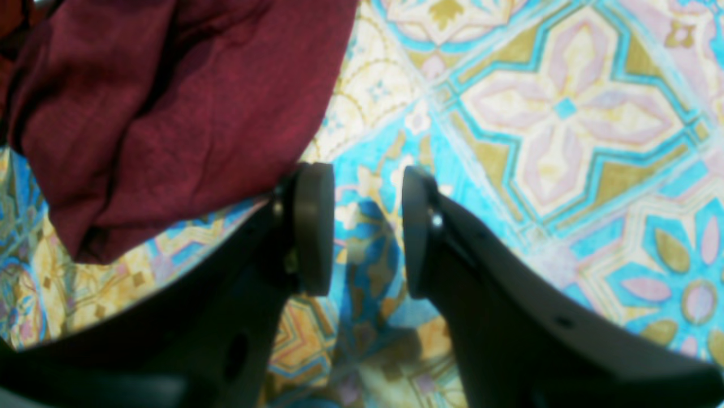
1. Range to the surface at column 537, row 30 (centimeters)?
13.6cm from the camera.
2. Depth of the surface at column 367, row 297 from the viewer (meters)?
That's 0.143m.
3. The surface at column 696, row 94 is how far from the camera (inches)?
4.6in, roughly.
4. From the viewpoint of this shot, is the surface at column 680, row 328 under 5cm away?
No.
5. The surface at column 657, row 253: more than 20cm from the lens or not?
No.
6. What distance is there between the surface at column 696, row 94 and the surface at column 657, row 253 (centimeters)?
Best guess: 6.3cm.
